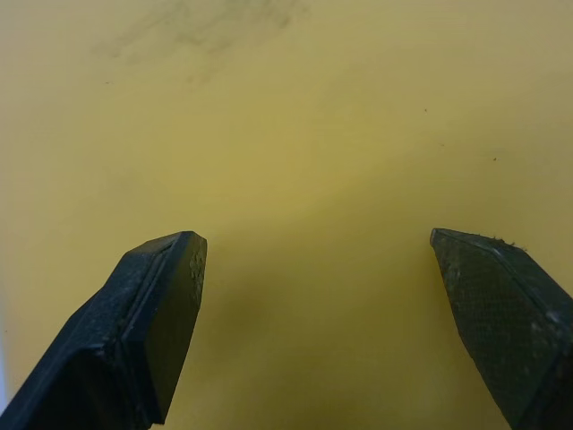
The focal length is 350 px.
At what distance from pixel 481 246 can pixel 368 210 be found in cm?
4.4

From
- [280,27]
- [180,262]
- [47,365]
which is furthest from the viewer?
[280,27]

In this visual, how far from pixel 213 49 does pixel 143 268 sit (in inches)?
5.57

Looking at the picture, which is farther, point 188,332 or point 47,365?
point 188,332

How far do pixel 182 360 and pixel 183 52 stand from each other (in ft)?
0.52

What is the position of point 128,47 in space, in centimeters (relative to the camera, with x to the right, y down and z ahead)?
(-8.6, -9.1, 19.0)

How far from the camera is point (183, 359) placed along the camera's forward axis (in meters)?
0.08

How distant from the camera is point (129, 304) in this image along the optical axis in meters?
0.06

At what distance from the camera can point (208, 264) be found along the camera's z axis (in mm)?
111

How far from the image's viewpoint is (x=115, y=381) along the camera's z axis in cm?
5.8

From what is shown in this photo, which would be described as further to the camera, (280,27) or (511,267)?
(280,27)

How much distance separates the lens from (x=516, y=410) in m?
0.07

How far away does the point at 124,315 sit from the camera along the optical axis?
0.198ft

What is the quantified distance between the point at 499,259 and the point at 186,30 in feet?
0.61

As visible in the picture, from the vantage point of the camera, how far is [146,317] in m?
0.06

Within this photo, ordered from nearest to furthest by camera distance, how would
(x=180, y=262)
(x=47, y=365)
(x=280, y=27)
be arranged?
(x=47, y=365)
(x=180, y=262)
(x=280, y=27)

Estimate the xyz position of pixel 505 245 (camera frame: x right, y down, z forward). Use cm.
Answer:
(4.8, 0.7, 7.6)

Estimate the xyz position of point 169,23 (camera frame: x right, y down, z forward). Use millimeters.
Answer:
(-64, -104, 192)

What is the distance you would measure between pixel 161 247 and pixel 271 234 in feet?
0.15

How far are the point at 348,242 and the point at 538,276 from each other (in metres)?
0.05

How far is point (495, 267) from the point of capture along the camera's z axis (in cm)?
7.1

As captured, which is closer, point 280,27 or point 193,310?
point 193,310

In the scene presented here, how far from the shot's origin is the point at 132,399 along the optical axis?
61 mm
